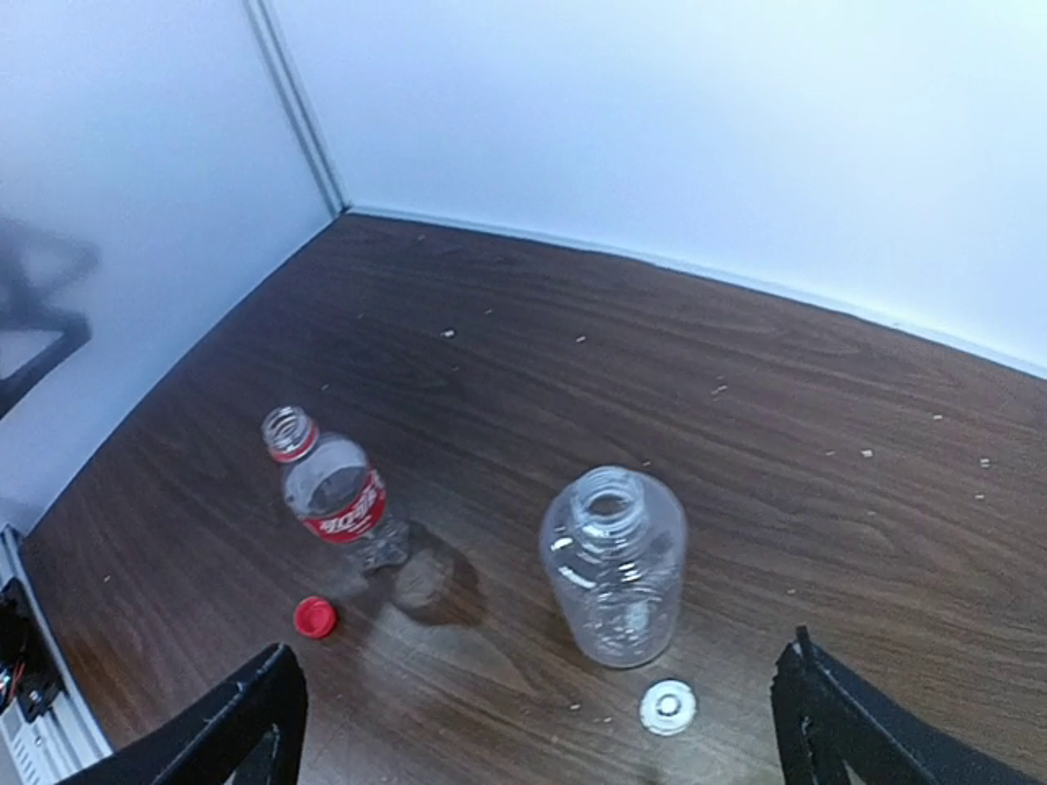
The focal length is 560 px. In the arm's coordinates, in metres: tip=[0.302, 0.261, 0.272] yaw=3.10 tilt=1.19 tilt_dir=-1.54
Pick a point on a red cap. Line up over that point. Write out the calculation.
Red cap: at (314, 614)
Spot straight below the gripper: (622, 774)
Gap right in the image ~ -0.218 m
Gap up in the image ~ 0.114 m
Image right, in the arm's axes = (cos(yaw), sin(yaw)) = (cos(3.10), sin(3.10)) = (-0.999, 0.042)
Image up, in the arm's axes = (-sin(yaw), cos(yaw)) = (-0.042, -0.999)
Move = gap right * image right + gap up * image up = -0.218 * (-0.999, 0.042) + 0.114 * (-0.042, -0.999) = (0.213, -0.123) m
Target = tip + move = (0.302, 0.261) + (0.213, -0.123) = (0.515, 0.138) m
Distance to move = sqrt(0.213**2 + (-0.123)**2) = 0.246 m
Lined up before the move (within 0.02 m)? 0.246 >= 0.02, so no
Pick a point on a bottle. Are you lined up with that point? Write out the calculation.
Bottle: at (612, 547)
Spot straight below the gripper: (622, 774)
Gap right in the image ~ 0.012 m
Gap up in the image ~ 0.082 m
Image right, in the arm's axes = (cos(yaw), sin(yaw)) = (cos(3.10), sin(3.10)) = (-0.999, 0.042)
Image up, in the arm's axes = (-sin(yaw), cos(yaw)) = (-0.042, -0.999)
Move = gap right * image right + gap up * image up = 0.012 * (-0.999, 0.042) + 0.082 * (-0.042, -0.999) = (-0.015, -0.081) m
Target = tip + move = (0.302, 0.261) + (-0.015, -0.081) = (0.287, 0.180) m
Distance to move = sqrt((-0.015)**2 + (-0.081)**2) = 0.082 m
Lined up (within 0.02 m)? 0.082 >= 0.02, so no
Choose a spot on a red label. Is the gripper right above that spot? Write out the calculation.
Red label: at (344, 527)
Spot straight below the gripper: (622, 774)
Gap right in the image ~ -0.158 m
Gap up in the image ~ 0.145 m
Image right, in the arm's axes = (cos(yaw), sin(yaw)) = (cos(3.10), sin(3.10)) = (-0.999, 0.042)
Image up, in the arm's axes = (-sin(yaw), cos(yaw)) = (-0.042, -0.999)
Move = gap right * image right + gap up * image up = -0.158 * (-0.999, 0.042) + 0.145 * (-0.042, -0.999) = (0.152, -0.151) m
Target = tip + move = (0.302, 0.261) + (0.152, -0.151) = (0.454, 0.110) m
Distance to move = sqrt(0.152**2 + (-0.151)**2) = 0.214 m
Lined up (within 0.02 m)? 0.214 >= 0.02, so no
